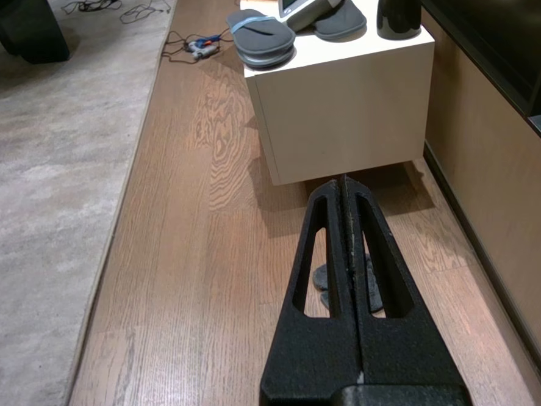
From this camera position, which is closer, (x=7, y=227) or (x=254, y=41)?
(x=254, y=41)

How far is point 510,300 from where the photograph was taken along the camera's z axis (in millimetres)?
724

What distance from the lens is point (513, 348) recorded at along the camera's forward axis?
2.282 ft

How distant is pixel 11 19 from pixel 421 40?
6.243 feet

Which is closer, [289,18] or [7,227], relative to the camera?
[289,18]

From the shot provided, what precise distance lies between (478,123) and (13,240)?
1238 mm

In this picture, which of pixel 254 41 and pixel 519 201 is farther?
pixel 254 41

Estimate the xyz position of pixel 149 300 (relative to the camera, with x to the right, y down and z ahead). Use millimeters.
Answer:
(-283, 224, 935)

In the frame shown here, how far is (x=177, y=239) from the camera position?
1.05 m

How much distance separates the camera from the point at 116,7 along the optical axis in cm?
241.1

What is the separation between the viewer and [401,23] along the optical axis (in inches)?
29.61

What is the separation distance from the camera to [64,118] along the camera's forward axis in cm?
159.3

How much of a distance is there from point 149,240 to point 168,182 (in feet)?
0.74

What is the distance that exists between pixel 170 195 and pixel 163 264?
251 mm

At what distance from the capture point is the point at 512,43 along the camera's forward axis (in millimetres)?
612

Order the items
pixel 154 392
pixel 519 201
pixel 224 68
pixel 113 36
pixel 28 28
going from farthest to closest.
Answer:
pixel 113 36, pixel 28 28, pixel 224 68, pixel 154 392, pixel 519 201

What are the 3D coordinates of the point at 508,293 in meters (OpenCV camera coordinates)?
(0.469, 0.178, 0.730)

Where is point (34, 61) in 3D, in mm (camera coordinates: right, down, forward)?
(-1155, -695, 2004)

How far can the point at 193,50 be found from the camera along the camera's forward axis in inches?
71.71

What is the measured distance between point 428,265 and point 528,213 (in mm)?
271

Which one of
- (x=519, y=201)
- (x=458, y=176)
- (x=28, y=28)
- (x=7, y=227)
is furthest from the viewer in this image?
(x=28, y=28)

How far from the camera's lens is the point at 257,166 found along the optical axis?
1.20 meters

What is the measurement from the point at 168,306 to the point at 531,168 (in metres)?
0.78
